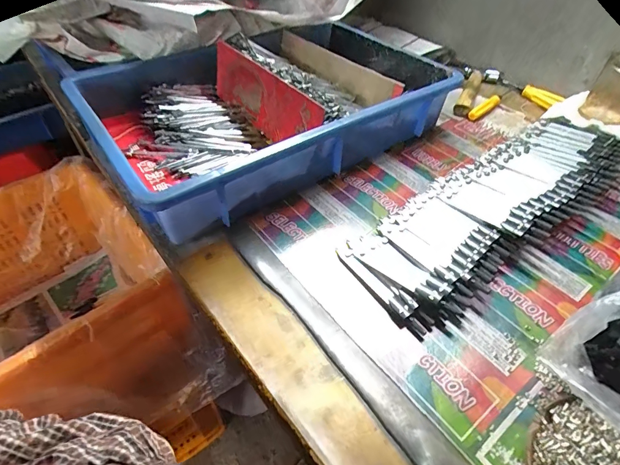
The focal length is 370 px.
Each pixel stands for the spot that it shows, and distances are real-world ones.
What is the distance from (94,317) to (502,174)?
51.2 centimetres

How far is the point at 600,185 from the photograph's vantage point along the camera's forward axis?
409 mm

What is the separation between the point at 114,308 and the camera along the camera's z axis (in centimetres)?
45.9

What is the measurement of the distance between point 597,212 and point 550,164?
72 mm

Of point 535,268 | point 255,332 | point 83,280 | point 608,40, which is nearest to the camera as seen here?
point 255,332

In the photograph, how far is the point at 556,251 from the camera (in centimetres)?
38.1

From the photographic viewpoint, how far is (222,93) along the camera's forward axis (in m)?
0.54

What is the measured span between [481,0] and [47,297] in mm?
950

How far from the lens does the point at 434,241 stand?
0.36 metres

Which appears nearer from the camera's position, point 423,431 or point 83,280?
point 423,431

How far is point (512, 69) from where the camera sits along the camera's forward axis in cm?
62.5

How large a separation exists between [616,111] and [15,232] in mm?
942

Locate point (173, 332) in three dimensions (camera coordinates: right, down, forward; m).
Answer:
(-0.213, 0.156, 0.584)

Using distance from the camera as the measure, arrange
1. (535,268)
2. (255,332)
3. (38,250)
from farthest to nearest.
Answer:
(38,250) → (535,268) → (255,332)

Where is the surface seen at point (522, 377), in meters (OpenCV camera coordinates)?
(0.165, 0.113, 0.290)

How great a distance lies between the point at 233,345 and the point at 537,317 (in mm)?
263

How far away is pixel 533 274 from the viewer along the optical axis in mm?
358

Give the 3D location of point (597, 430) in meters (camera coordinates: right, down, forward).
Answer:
(0.184, 0.127, 0.239)

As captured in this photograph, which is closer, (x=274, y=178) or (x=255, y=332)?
(x=255, y=332)

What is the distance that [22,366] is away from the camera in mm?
416

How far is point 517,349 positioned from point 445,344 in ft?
0.19

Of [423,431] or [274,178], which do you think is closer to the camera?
[423,431]

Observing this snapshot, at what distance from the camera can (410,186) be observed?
1.474 ft
